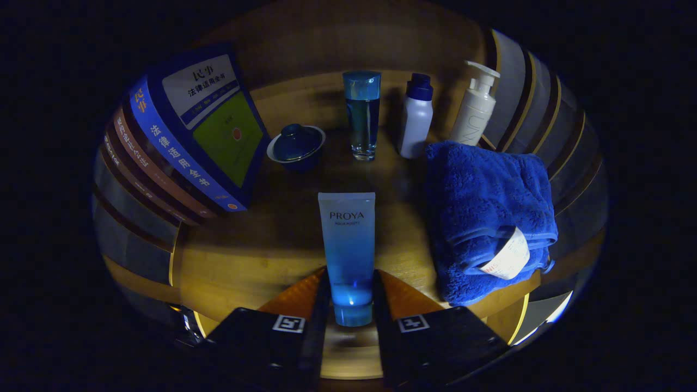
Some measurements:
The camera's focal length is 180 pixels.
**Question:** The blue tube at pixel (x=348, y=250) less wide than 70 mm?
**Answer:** yes

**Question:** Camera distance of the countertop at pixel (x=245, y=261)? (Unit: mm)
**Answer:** 187 mm

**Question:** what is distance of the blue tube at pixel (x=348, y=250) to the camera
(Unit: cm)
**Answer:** 11.1 cm

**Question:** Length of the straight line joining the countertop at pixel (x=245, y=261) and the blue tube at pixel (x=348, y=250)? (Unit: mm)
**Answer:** 162 mm

